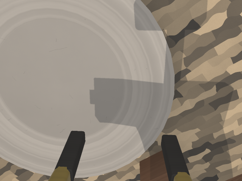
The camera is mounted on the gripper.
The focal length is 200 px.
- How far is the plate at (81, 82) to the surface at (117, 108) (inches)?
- Around 2.1 inches.
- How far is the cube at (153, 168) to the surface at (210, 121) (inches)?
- Around 3.6 inches.
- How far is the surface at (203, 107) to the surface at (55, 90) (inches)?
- Around 7.0 inches.
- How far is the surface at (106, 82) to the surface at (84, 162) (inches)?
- Around 4.6 inches.
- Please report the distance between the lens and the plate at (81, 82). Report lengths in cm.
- I'd say 23.4 centimeters.
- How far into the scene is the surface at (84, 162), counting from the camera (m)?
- Depth: 0.271 meters.
